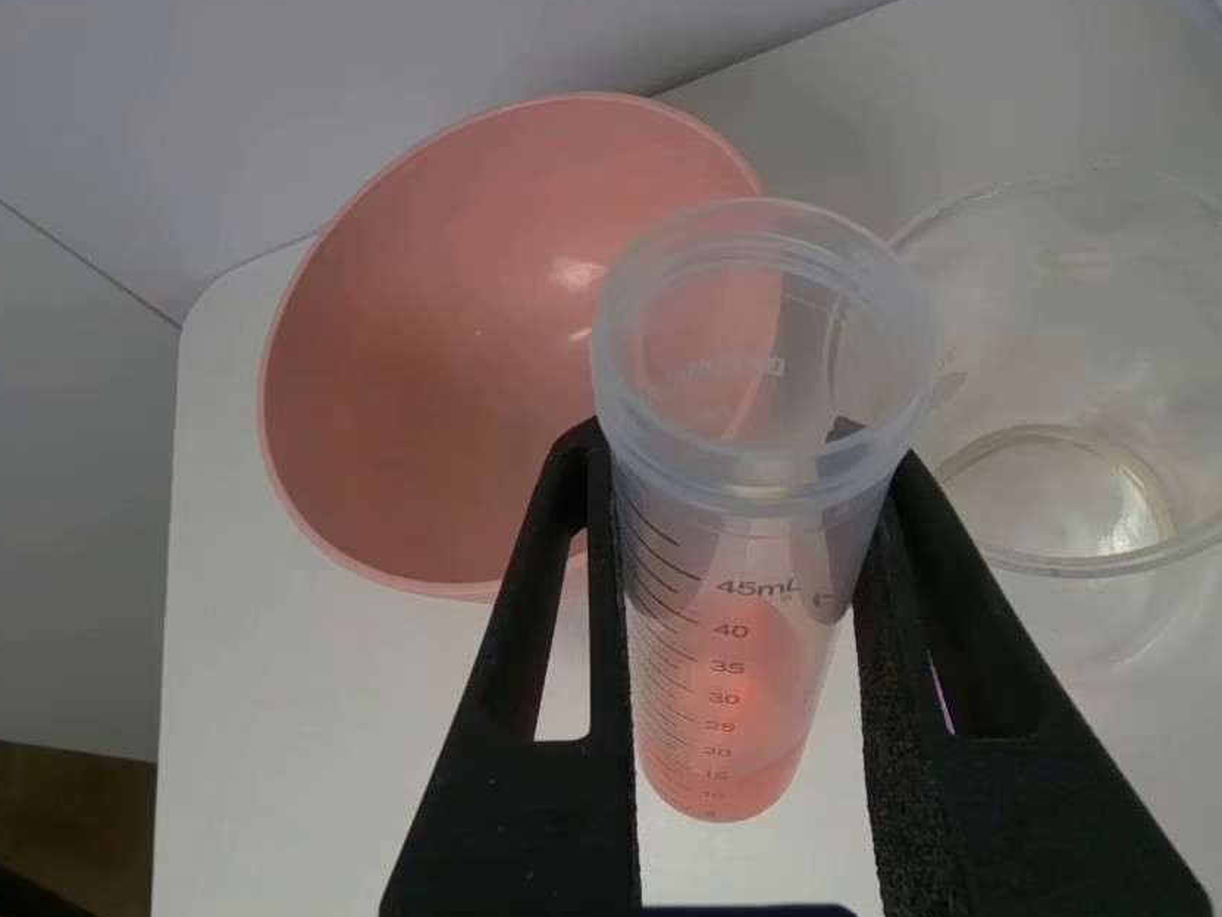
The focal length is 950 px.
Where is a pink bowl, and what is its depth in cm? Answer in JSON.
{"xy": [428, 369], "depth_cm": 30.9}
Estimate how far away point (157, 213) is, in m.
0.363
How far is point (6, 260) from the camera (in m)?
0.360
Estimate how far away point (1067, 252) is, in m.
0.190
